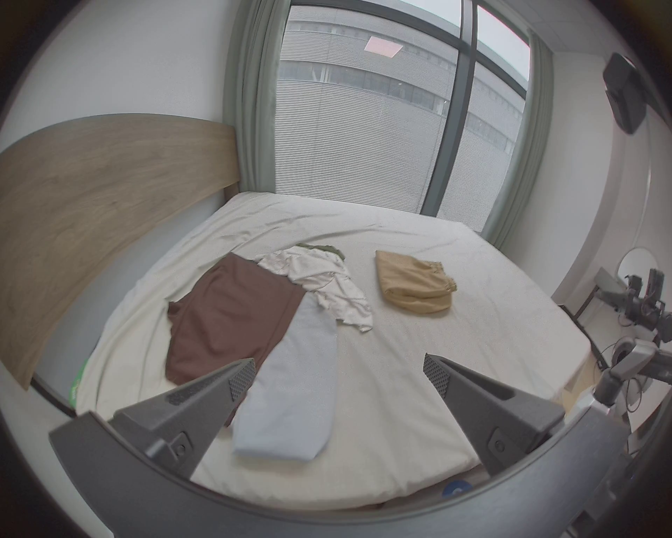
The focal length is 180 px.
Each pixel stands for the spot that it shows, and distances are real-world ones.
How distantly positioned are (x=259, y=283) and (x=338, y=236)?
0.454 meters

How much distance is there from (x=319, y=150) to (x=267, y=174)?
0.422m

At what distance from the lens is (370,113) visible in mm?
1058

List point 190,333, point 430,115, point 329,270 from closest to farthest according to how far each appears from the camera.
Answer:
point 190,333, point 329,270, point 430,115

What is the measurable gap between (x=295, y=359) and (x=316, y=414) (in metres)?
0.104

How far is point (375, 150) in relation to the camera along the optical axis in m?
1.220

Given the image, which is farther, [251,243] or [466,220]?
[466,220]

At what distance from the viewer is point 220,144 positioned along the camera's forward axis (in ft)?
2.623

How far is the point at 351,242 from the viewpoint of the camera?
29.51 inches

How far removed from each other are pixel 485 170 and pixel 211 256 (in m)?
2.102

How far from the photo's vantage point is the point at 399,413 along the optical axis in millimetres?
259

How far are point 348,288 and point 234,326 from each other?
0.949ft

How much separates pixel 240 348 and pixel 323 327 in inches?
6.89

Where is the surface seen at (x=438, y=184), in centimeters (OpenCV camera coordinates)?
(87.3, -72.4, 132.7)

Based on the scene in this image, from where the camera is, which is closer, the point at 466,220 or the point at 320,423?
the point at 320,423

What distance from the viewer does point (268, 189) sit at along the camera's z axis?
1216 mm

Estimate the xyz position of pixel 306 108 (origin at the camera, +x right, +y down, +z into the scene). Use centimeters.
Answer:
(-20.7, -113.6, 100.1)

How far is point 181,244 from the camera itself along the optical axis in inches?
21.07

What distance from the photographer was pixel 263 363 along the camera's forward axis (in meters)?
0.282

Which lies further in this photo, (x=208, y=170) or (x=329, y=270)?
(x=208, y=170)

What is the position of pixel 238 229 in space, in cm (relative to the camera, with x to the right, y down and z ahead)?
(-40.6, -16.9, 69.5)

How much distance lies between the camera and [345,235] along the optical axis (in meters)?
0.793

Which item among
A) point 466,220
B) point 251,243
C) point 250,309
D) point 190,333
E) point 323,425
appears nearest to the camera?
point 323,425
